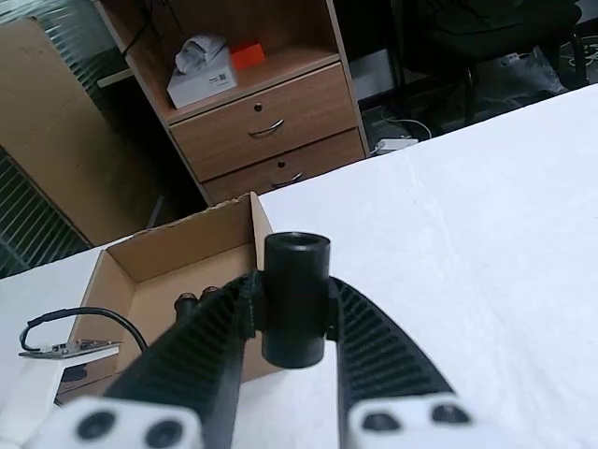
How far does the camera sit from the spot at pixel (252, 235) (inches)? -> roughly 14.7 in
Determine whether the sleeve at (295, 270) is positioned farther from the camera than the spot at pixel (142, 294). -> no
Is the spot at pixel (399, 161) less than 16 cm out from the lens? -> no
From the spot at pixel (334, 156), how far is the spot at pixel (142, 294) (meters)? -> roughly 0.730 m
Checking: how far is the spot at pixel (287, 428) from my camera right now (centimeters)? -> roughly 24.4 cm
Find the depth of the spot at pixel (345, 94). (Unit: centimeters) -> roughly 94.1 cm
